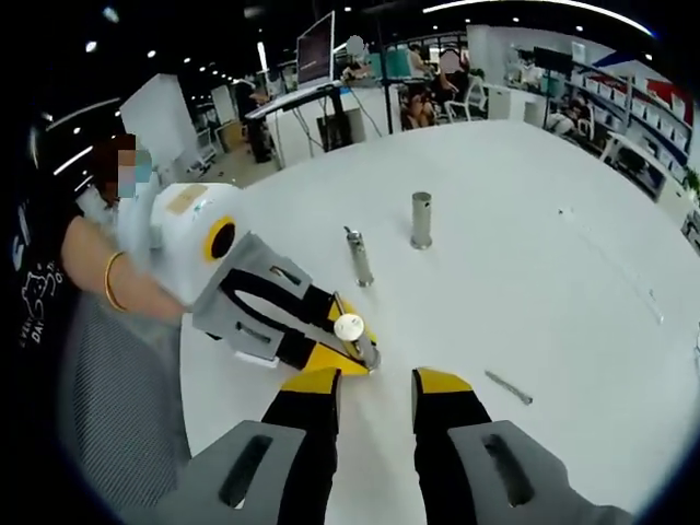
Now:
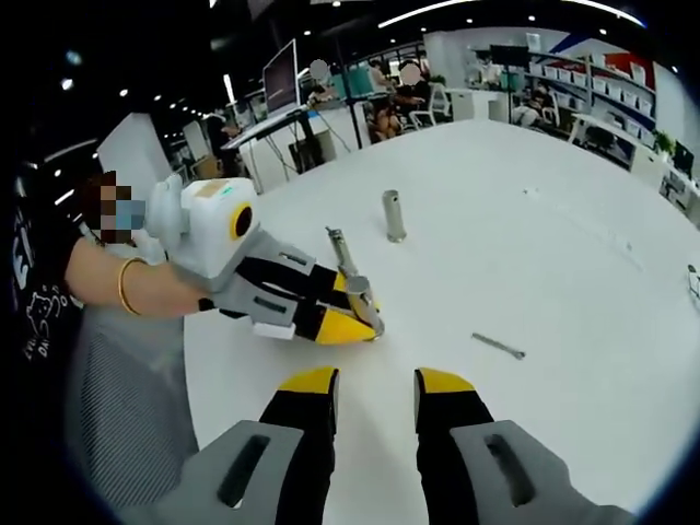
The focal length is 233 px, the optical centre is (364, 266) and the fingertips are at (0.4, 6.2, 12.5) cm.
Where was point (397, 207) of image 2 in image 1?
[427, 212]
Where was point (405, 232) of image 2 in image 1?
[430, 240]
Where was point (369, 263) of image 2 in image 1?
[388, 269]
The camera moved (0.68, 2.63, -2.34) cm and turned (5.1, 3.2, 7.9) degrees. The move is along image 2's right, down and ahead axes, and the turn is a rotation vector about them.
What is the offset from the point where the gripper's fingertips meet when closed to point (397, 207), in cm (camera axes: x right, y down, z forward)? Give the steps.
In image 1: (427, 212)
Lens distortion: small
Without the rotation = (427, 212) rotated by (-5.1, -3.2, -7.9) degrees = (406, 227)
Shift in y = 227 - 207 = 20 px
Pixels from centre = 227 - 266 = -39 px
Depth = (focal length × move down - pixels from centre × move ahead) / shift = (233 × 2.63 - (-39) × (-2.34)) / 20 = (612.79 - 91.26) / 20 = 521.53 / 20 = 26.1 cm
Right of the camera ≈ 3.7 cm
Down from the camera ≈ -6.8 cm
Offset = (right, down, depth) - fingertips = (3.7, -6.8, 26.1) - (0.4, 6.2, 12.5) = (3.3, -13.0, 13.6) cm
Is that point where the fingertips would close? no
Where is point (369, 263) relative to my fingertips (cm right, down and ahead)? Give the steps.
In image 1: (388, 269)
Lens distortion: small
Without the rotation = (388, 269) rotated by (-5.1, -3.2, -7.9) degrees = (377, 287)
Shift in y = 287 - 263 = 24 px
Pixels from centre = 287 - 266 = 21 px
Depth = (focal length × move down - pixels from centre × move ahead) / shift = (233 × 2.63 - 21 × (-2.34)) / 24 = (612.79 - (-49.14)) / 24 = 661.93 / 24 = 27.6 cm
Right of the camera = (x - centre x) × depth / focal length = (369 - 364) × 27.6 / 233 = 0.6 cm
Down from the camera = (y - centre y) × depth / focal length = (263 - 266) × 27.6 / 233 = -0.4 cm
Offset = (right, down, depth) - fingertips = (0.6, -0.4, 27.6) - (0.4, 6.2, 12.5) = (0.2, -6.6, 15.1) cm
Is that point where the fingertips would close? no
